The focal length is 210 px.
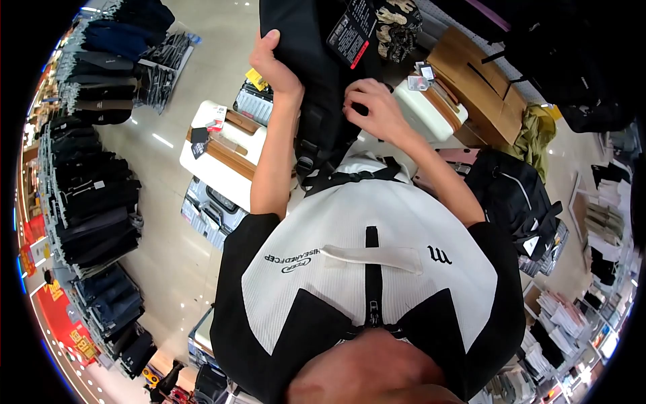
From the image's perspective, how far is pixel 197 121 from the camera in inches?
27.19

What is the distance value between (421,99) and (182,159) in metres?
1.158

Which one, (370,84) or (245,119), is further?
(245,119)

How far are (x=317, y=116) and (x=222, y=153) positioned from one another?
569mm

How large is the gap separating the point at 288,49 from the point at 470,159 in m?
0.934

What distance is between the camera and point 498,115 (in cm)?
80.9

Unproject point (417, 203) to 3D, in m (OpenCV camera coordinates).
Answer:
(0.145, -0.006, 0.328)

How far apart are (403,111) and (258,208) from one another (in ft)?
3.086

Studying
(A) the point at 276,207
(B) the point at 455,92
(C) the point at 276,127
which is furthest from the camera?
(B) the point at 455,92

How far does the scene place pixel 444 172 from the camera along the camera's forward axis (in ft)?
1.039

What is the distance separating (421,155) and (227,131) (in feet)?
2.272

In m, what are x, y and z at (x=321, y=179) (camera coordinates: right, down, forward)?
(-0.021, -0.060, 0.444)

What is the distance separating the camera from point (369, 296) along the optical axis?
18.0 centimetres

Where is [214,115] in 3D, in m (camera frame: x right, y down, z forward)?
(-0.474, -0.368, 0.682)

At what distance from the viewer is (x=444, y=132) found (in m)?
0.835

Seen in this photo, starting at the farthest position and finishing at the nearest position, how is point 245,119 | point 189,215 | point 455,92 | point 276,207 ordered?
point 189,215
point 455,92
point 245,119
point 276,207

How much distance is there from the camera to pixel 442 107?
31.77 inches

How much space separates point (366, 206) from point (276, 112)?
19.6 cm

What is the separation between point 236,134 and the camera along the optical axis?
2.266 feet

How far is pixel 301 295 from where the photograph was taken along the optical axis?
18.1 centimetres

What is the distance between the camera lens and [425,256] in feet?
0.719

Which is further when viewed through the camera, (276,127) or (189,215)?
(189,215)

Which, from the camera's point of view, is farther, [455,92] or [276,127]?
[455,92]
